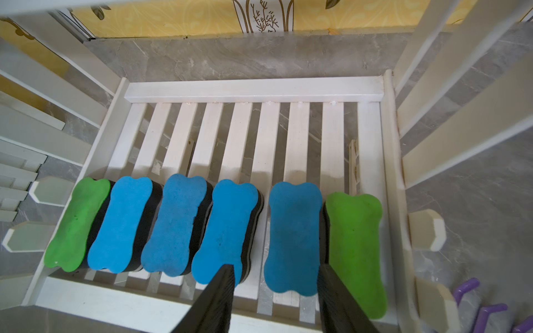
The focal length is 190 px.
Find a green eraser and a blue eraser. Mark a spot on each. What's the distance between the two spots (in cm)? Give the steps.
Green eraser: at (354, 213), depth ≈ 12.8 cm
Blue eraser: at (293, 260), depth ≈ 12.5 cm
Difference across the image ≈ 5.1 cm
Depth difference = 12.8 − 12.5 = 0.3 cm
Distance = √(difference across the image² + depth difference²) = √(5.1² + 0.3²) = 5.1 cm
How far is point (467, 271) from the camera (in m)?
0.233
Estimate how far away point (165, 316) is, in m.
0.132
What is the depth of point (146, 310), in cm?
13.5
